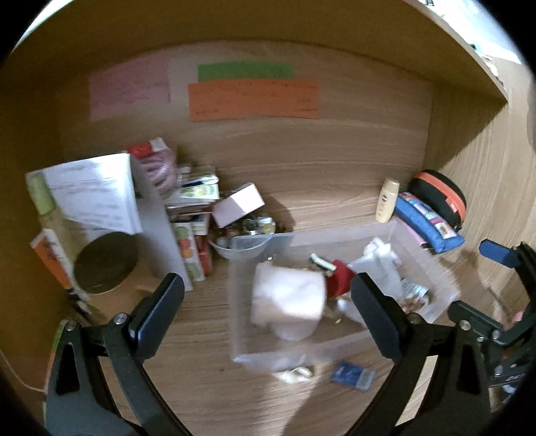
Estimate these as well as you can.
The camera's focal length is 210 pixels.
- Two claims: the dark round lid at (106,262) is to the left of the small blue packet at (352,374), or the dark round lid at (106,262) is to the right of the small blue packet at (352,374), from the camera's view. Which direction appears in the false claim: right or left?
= right
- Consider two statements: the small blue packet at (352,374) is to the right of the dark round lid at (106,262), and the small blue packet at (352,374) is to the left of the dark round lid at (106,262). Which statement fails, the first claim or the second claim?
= the second claim
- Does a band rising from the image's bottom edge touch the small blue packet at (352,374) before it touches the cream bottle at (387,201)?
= yes
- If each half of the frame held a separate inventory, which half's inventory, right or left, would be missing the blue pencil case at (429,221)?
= left
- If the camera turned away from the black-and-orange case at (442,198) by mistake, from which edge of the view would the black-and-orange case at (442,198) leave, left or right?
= right
